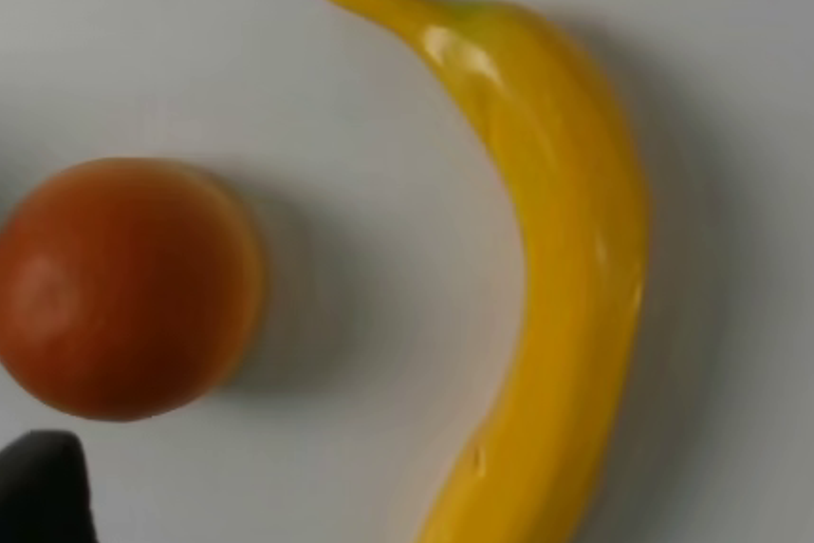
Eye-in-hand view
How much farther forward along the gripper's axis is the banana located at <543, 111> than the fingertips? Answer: 15.0 cm
